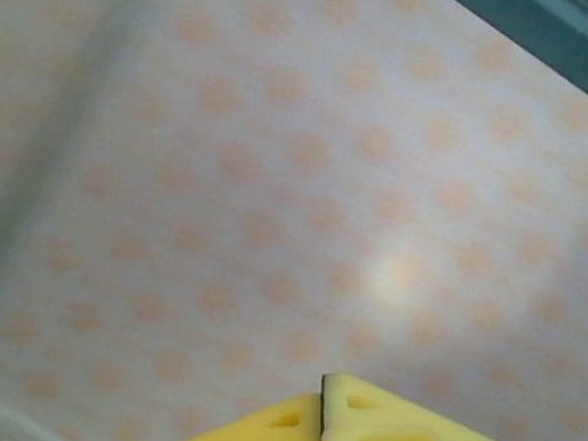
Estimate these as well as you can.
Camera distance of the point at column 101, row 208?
718 mm.
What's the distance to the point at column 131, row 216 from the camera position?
722 mm.
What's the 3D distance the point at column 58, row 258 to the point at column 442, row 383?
589 mm.
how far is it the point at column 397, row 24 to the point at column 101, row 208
469 mm.
